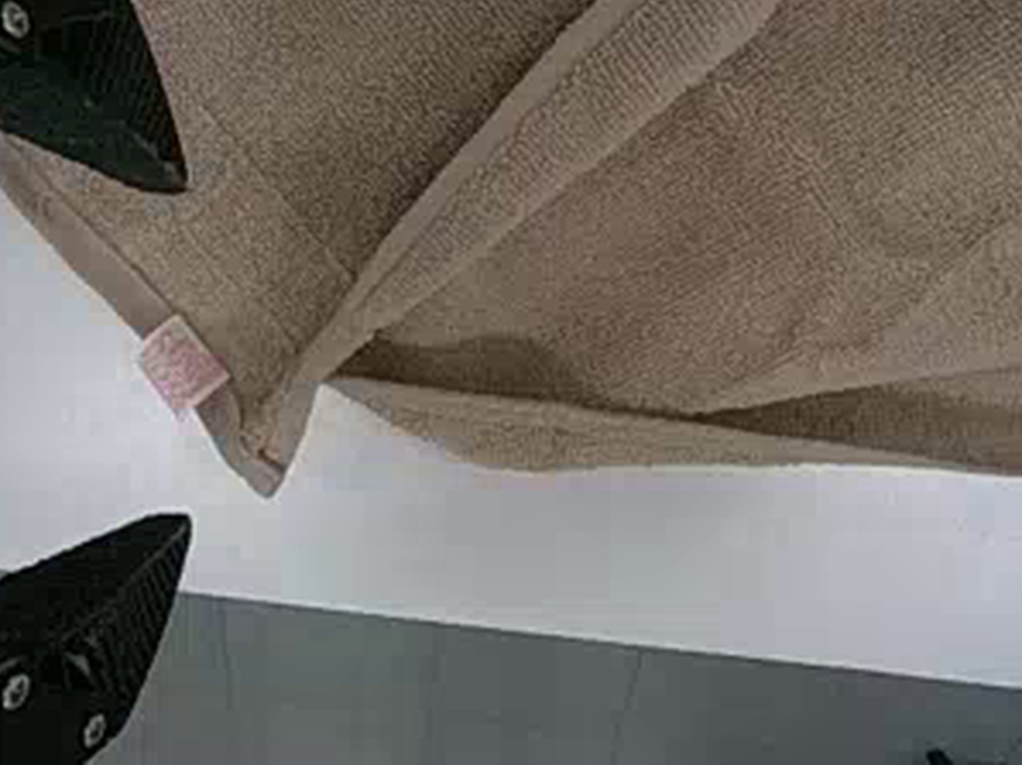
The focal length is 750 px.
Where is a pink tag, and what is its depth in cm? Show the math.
Location: (183, 365)
Edges: (153, 329), (204, 398)
Span in the image = √((204 - 153)² + (398 - 329)²) = 86 px
True span ≈ 2.7 cm
Distance = focal length × true span / span in the image = 750 × 2.7 / 86 = 23.5 cm
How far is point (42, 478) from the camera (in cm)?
29.5
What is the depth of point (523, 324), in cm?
24.5
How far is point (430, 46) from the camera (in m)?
0.202
